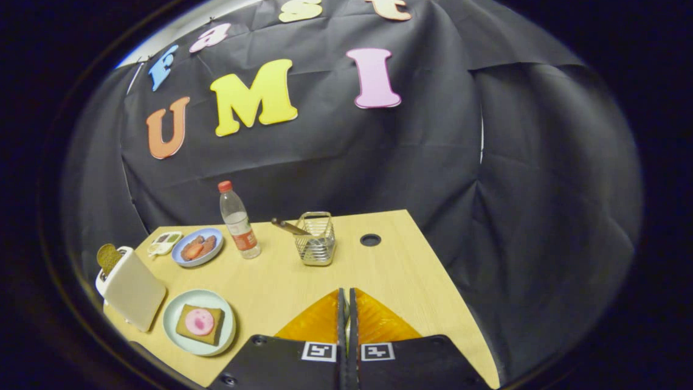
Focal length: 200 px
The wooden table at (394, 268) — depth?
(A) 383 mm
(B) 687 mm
(A)
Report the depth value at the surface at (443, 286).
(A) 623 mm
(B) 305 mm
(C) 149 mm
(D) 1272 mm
(B)
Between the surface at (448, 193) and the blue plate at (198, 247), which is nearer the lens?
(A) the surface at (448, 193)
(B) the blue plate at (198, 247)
(B)
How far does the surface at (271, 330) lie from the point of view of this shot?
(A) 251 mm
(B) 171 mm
(A)
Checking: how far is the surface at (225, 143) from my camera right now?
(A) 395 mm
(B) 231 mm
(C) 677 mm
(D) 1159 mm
(C)
